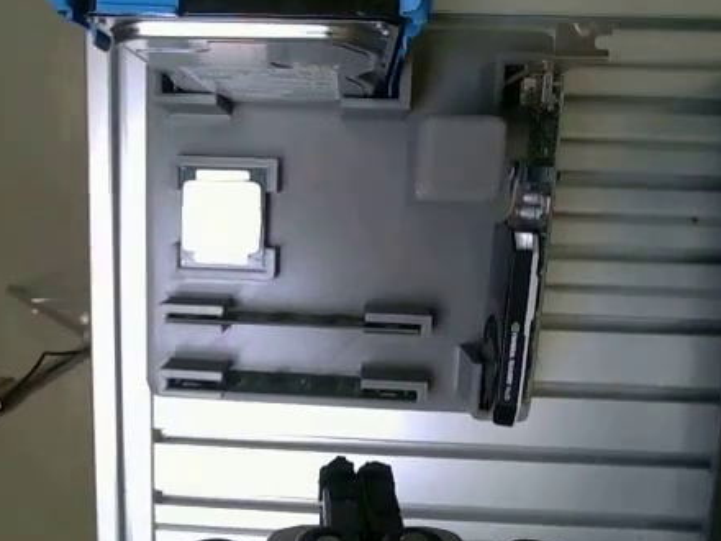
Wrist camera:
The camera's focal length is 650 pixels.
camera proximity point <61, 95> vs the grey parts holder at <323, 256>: The grey parts holder at <323, 256>
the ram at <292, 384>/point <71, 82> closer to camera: The ram at <292, 384>
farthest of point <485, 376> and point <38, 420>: Point <38, 420>
